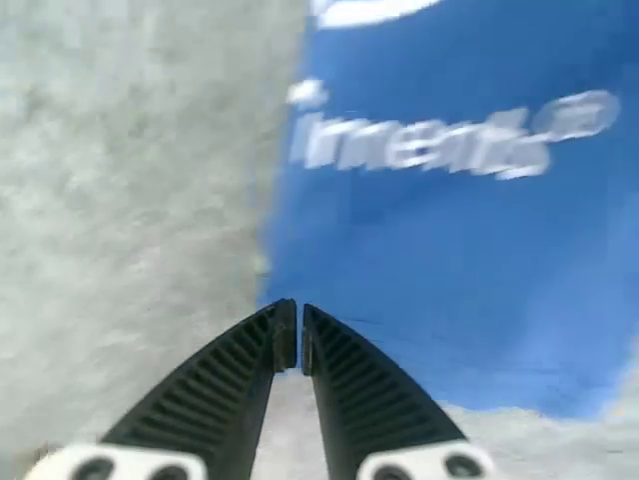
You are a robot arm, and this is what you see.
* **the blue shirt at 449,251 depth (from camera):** 16cm.
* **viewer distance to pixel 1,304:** 20cm.
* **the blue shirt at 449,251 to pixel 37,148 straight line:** 15cm.
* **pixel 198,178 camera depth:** 16cm.
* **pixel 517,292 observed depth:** 17cm.
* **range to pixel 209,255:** 18cm.
